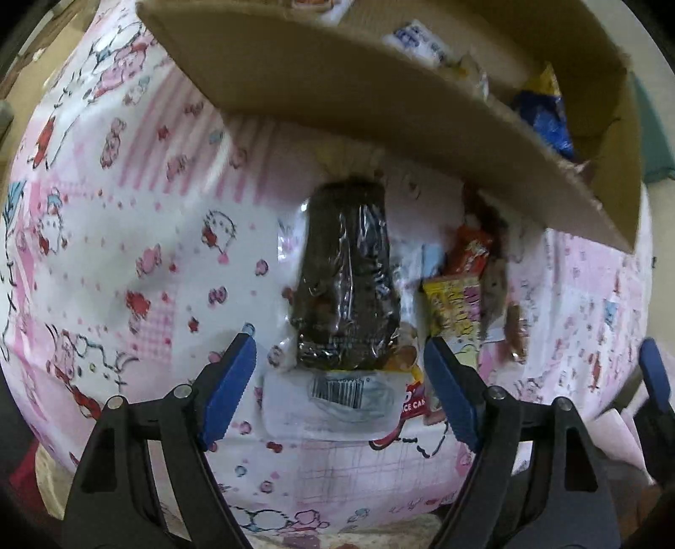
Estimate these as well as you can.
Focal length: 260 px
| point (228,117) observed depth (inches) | 4.4 |
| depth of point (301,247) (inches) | 4.9 |
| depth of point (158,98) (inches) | 3.8 |
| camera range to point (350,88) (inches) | 2.6 |
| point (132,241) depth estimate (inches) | 3.9 |
